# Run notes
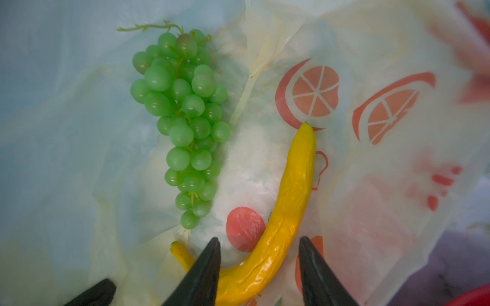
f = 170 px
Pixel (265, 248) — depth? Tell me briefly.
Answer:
The camera is separated from pixel (265, 248) by 5.4 inches.
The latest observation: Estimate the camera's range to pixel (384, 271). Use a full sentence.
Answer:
From where the picture was taken, pixel (384, 271) is about 3.6 inches away.
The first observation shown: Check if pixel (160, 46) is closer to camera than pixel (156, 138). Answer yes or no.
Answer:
Yes
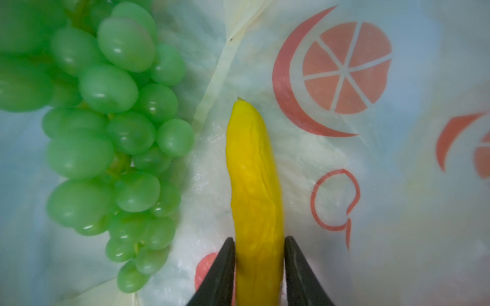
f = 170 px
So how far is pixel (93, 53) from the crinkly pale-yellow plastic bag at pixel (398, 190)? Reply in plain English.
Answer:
Straight-line distance, pixel (93, 53) to the crinkly pale-yellow plastic bag at pixel (398, 190): 6.2 inches.
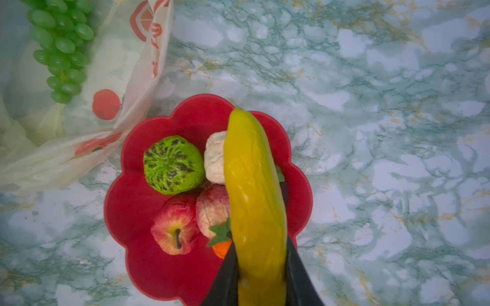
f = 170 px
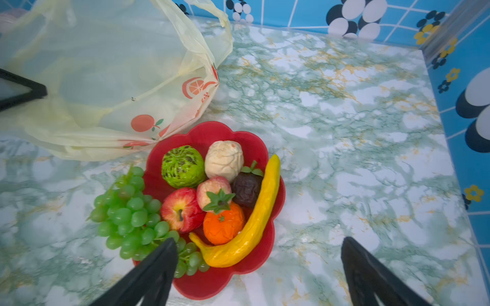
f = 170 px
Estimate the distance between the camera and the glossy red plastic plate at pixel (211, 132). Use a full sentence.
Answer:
Measured from the camera, the glossy red plastic plate at pixel (211, 132) is 12.9 inches away.
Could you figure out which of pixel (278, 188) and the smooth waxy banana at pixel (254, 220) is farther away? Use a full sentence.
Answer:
Measured from the camera, the farther of pixel (278, 188) and the smooth waxy banana at pixel (254, 220) is pixel (278, 188).
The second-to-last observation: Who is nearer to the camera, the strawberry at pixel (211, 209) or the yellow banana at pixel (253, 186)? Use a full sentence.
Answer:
In the depth comparison of the strawberry at pixel (211, 209) and the yellow banana at pixel (253, 186), the closer one is the yellow banana.
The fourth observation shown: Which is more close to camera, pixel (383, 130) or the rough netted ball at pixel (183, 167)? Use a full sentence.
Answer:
Checking pixel (383, 130) against the rough netted ball at pixel (183, 167), the one with less depth is the rough netted ball at pixel (183, 167).
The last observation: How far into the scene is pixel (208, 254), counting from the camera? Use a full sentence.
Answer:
Seen from the camera, pixel (208, 254) lies at a depth of 9.6 inches.
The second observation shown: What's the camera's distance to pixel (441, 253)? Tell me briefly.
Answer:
Pixel (441, 253) appears at a camera distance of 3.7 inches.
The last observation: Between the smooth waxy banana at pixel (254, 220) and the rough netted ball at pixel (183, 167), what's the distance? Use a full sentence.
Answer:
Measured in 3D, the distance from the smooth waxy banana at pixel (254, 220) to the rough netted ball at pixel (183, 167) is 5.3 inches.
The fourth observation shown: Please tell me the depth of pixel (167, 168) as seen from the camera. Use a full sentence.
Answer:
Seen from the camera, pixel (167, 168) lies at a depth of 10.8 inches.
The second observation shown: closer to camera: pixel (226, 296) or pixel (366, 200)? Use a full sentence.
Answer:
Looking at pixel (226, 296) and pixel (366, 200), what sits nearer the lens is pixel (226, 296).
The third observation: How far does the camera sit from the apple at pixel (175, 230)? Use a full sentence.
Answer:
The apple at pixel (175, 230) has a depth from the camera of 7.8 inches.
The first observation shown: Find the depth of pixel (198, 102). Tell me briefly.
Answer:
Measured from the camera, pixel (198, 102) is 5.7 inches away.
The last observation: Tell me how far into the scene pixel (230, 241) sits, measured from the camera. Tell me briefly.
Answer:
The depth of pixel (230, 241) is 9.9 inches.
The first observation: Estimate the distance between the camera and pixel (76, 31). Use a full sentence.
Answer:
By my estimate, pixel (76, 31) is 10.2 inches from the camera.
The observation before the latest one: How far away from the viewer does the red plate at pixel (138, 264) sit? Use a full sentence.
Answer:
The red plate at pixel (138, 264) sits 8.4 inches from the camera.
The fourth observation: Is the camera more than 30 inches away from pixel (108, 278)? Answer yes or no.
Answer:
No
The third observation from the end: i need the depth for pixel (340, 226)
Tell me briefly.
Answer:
Along the camera's viewing axis, pixel (340, 226) is 3.9 inches out.
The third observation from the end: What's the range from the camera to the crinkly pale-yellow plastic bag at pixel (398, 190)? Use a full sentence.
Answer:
From the lens, the crinkly pale-yellow plastic bag at pixel (398, 190) is about 3.7 inches away.
